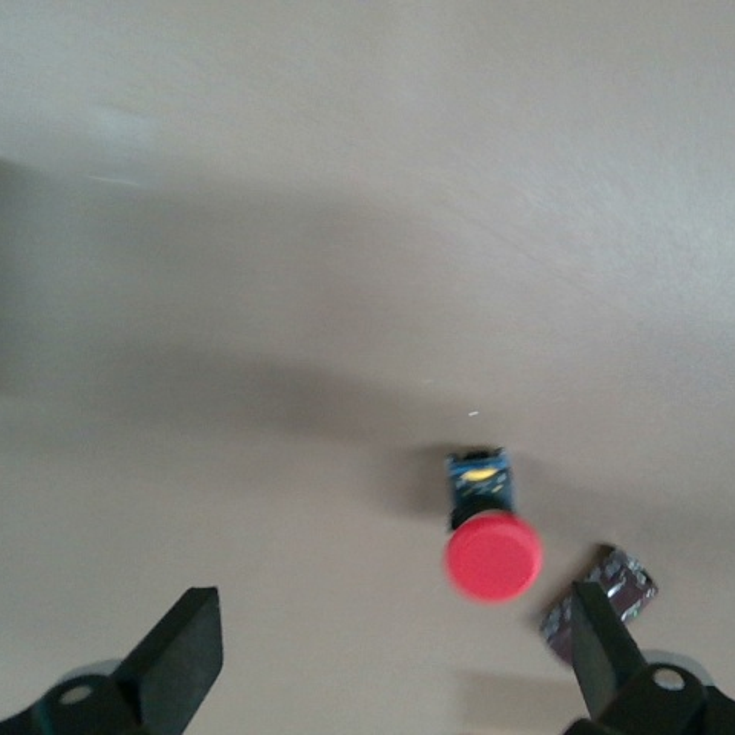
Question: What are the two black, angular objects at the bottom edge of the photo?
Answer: Gripper fingers.

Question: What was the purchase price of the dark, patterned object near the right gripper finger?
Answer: The photo does not reveal the purchase price of that object.

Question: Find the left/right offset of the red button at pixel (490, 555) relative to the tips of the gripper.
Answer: 31 mm right

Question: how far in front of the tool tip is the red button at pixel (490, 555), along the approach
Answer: 66 mm

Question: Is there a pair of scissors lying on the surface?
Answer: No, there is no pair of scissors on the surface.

